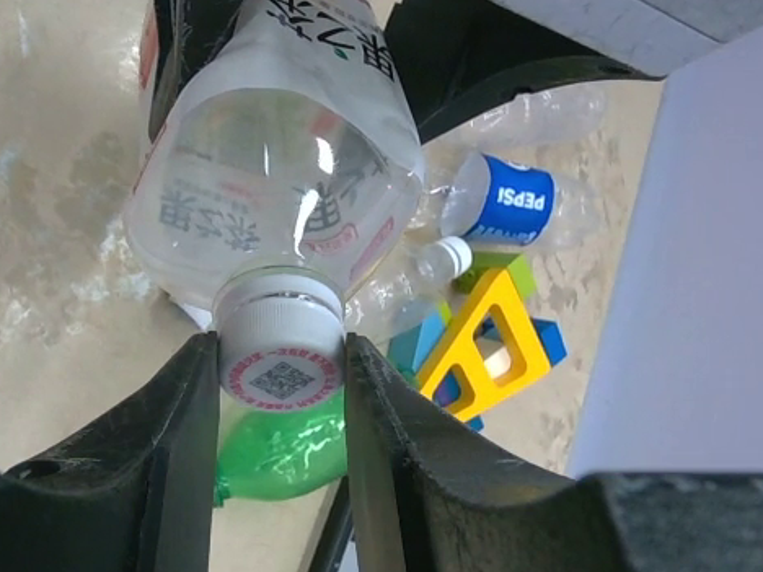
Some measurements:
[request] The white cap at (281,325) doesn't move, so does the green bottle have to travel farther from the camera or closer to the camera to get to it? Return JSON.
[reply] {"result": "closer"}
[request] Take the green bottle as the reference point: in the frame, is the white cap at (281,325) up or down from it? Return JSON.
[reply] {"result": "up"}
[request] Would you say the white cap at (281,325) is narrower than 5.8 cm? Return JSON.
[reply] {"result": true}
